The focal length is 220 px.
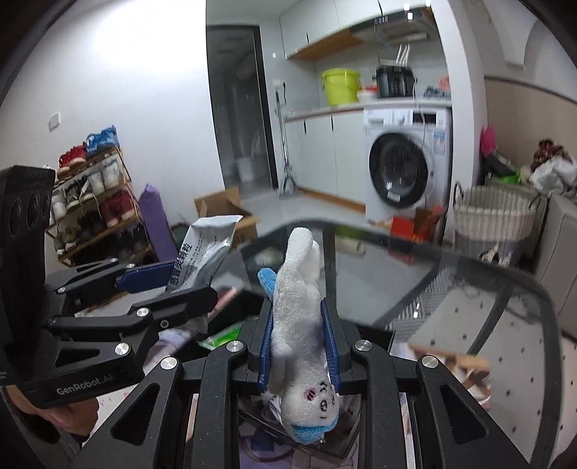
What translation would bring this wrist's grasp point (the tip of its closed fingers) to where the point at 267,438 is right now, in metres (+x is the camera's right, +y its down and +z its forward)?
(-0.031, 0.142, 0.022)

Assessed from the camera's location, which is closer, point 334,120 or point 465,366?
point 465,366

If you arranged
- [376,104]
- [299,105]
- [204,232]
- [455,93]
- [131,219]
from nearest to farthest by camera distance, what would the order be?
1. [204,232]
2. [455,93]
3. [131,219]
4. [376,104]
5. [299,105]

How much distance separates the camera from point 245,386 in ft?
0.213

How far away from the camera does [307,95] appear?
214.0cm

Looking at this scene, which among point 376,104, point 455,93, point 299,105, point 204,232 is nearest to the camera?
point 204,232

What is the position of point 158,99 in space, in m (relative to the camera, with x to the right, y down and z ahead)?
(-0.926, -0.986, 0.976)

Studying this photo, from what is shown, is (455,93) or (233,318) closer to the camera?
(233,318)

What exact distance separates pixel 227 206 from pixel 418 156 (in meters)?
1.248

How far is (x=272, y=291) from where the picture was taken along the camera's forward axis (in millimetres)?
117

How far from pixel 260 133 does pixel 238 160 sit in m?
0.387

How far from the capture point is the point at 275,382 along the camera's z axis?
3.43 inches

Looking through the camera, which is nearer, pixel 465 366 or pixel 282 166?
pixel 465 366

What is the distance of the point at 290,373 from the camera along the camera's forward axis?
0.087 meters

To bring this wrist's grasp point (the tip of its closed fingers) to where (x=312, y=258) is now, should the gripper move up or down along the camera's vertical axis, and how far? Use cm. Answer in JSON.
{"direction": "up", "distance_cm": 3.2}

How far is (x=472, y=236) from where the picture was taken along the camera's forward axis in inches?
29.35

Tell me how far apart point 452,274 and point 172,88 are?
1.721 m

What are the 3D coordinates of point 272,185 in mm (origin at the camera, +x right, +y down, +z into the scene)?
(-313, -745, 2483)

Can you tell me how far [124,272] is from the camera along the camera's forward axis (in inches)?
4.69

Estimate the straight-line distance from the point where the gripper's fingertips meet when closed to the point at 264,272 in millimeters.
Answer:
32

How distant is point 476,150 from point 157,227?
5.976ft

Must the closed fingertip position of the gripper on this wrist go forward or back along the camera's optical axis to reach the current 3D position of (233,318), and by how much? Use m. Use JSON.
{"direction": "forward", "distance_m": 0.106}

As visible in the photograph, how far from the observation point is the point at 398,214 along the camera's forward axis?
51.02 inches

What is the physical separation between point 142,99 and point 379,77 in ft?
5.168

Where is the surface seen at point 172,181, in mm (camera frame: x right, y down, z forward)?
(-855, -461, 1269)

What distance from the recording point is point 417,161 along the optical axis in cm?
100.0

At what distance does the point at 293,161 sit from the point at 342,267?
6.983ft
